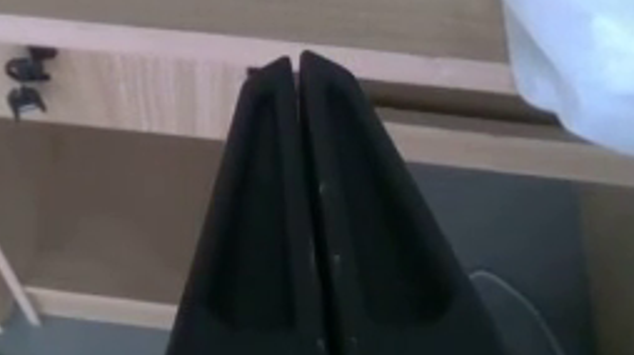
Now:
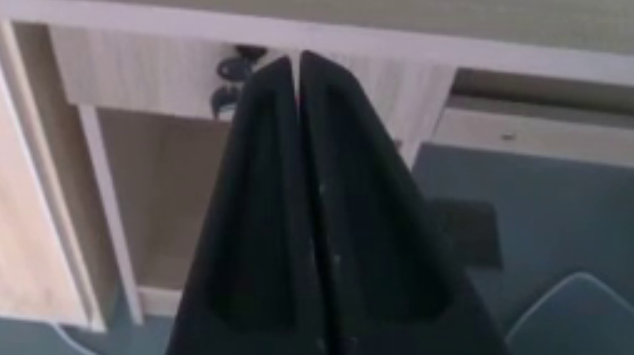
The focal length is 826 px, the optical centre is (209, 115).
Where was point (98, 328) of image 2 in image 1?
out of view
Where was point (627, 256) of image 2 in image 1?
[531, 254]
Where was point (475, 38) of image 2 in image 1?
[249, 37]
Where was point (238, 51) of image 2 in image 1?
[29, 52]
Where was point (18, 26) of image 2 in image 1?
out of view
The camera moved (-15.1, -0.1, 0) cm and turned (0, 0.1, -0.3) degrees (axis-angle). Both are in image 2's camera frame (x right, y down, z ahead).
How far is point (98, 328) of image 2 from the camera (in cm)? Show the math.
In image 1: out of view, so can't triangulate
Depth by eye ≈ 113.4 cm
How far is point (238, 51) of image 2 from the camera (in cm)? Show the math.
In image 1: (29, 52)
Lens distortion: small
With the camera's turn undone = (29, 52) rotated by (0, -0.1, 0.3) degrees = (28, 51)
Disparity in x = 28 − 238 = -210 px
Pixels from centre = 28 − 209 = -181 px
Depth = (focal length × move right − pixels from centre × move ahead) ÷ disparity = (826 × (-15.1) − (-181) × 0) ÷ (-210) = (-12472.6 − 0) ÷ (-210) = -12472.6 ÷ (-210) = 59.4 cm
